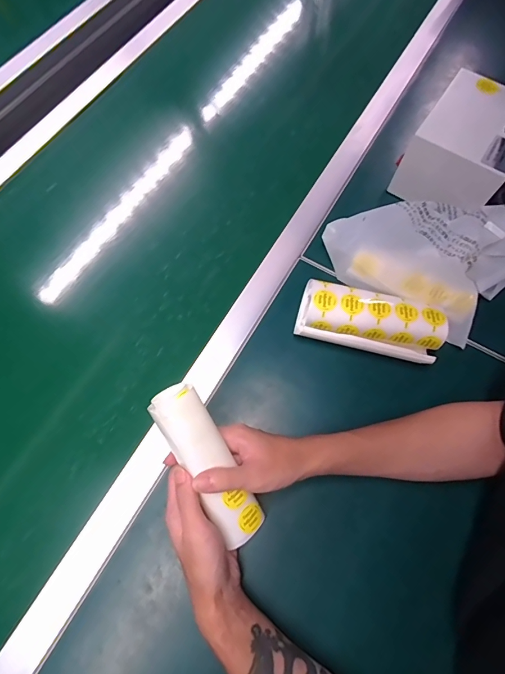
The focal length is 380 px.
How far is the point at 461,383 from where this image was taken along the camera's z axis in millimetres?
454

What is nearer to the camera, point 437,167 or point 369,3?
point 437,167

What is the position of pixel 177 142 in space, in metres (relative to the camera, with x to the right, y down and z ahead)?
(-0.265, -0.687, 1.347)

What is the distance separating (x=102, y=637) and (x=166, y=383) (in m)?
0.262

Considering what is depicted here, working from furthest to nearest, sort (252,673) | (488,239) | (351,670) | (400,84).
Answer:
(400,84)
(488,239)
(351,670)
(252,673)

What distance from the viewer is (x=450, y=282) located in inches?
19.08

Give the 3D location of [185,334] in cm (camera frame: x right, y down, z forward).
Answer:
(-8.7, -0.3, 50.0)

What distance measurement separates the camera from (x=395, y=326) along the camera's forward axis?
0.444 m

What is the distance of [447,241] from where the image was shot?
1.645 feet

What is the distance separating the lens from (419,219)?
514 millimetres

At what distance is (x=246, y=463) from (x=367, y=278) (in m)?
0.286

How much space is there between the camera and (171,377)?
0.485 meters

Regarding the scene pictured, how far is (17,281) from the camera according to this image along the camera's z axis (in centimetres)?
119.5

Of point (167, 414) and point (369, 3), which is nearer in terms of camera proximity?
point (167, 414)

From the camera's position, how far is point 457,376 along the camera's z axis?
0.458m

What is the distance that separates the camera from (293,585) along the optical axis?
396 millimetres

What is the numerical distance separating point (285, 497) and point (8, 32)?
169.5 centimetres

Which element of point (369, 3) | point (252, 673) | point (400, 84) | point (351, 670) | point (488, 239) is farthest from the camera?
point (369, 3)

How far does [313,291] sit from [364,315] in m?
0.065

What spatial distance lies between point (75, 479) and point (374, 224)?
1.567 ft

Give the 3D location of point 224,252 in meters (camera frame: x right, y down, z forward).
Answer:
(-0.041, -0.121, 0.548)

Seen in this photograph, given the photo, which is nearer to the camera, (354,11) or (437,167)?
(437,167)

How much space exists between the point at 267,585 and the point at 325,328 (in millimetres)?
283
